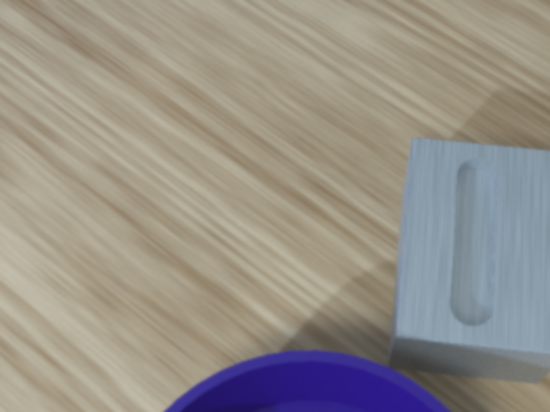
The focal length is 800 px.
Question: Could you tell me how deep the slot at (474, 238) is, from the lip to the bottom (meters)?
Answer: 0.007

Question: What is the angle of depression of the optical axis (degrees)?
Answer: 64

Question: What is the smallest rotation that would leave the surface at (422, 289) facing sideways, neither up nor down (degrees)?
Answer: 90

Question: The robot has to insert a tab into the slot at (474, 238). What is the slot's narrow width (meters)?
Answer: 0.012

